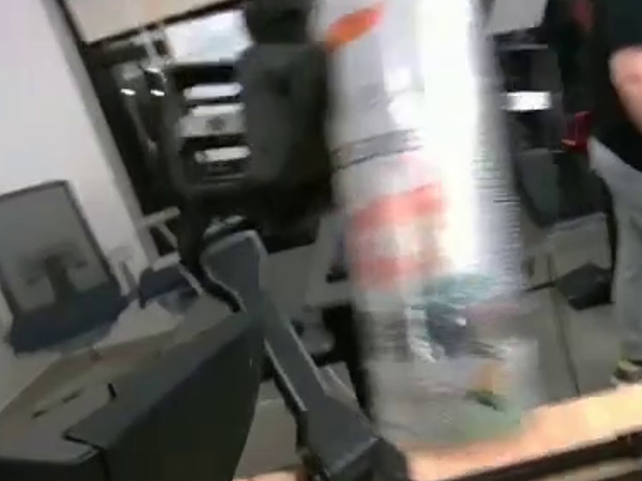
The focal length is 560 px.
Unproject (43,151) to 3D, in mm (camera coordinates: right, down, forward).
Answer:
(-1461, -479, 3261)

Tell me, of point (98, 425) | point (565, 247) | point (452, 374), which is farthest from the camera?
point (565, 247)

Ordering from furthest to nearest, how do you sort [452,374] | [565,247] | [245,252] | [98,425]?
1. [565,247]
2. [245,252]
3. [452,374]
4. [98,425]

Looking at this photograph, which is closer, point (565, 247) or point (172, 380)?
point (172, 380)

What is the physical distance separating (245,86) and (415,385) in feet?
0.458

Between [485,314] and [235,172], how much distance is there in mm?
140

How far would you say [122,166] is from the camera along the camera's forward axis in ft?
11.529

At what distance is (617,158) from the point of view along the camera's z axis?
4.786 ft

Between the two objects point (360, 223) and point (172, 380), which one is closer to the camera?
point (172, 380)

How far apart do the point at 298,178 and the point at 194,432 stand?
6.33 inches

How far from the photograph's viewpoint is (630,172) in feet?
4.704

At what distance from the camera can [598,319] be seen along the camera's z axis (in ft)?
7.652

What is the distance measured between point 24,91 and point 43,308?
115.6 centimetres

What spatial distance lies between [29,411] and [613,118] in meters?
3.024

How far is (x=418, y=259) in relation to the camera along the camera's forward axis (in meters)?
0.165

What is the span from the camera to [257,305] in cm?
61.0

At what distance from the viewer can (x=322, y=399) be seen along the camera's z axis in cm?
59.3

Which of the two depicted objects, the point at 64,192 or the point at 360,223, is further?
the point at 64,192

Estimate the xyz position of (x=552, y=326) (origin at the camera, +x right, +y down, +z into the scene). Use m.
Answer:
(1.053, 0.393, 2.392)

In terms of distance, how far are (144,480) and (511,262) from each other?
0.125 meters

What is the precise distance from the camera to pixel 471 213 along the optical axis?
0.540 feet

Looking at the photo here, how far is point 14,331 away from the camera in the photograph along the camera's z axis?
2973mm

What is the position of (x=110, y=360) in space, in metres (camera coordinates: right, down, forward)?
(-1.140, 0.662, 3.304)
